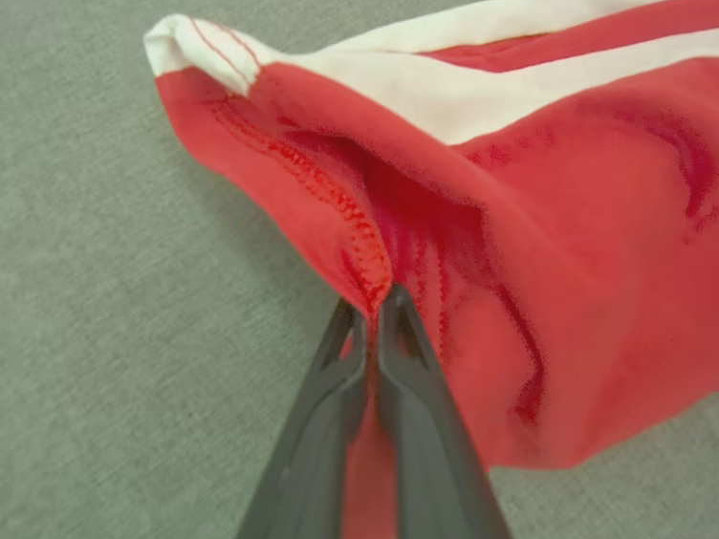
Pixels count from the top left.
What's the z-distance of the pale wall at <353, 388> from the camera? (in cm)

no pale wall in this image

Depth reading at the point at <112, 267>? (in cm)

about 14 cm

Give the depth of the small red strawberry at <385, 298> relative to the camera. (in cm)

not in frame

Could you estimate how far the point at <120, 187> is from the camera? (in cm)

about 15 cm

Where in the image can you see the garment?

<663, 209>

